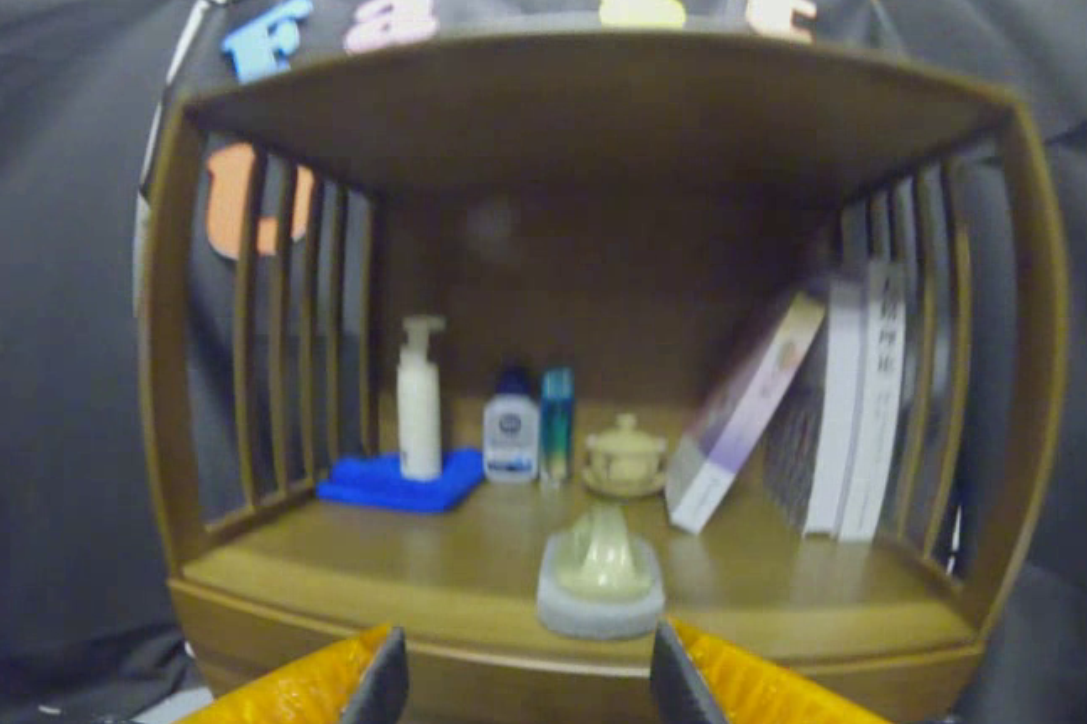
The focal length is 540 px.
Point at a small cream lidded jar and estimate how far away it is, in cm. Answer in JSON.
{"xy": [625, 457], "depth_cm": 52.0}
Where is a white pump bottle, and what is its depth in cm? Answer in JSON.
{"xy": [419, 398], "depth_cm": 54.6}
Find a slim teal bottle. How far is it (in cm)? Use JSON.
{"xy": [556, 424], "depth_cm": 57.7}
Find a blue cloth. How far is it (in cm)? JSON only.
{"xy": [400, 484], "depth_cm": 49.3}
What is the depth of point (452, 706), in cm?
26.7
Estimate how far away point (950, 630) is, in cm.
23.7
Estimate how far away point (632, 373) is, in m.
0.59
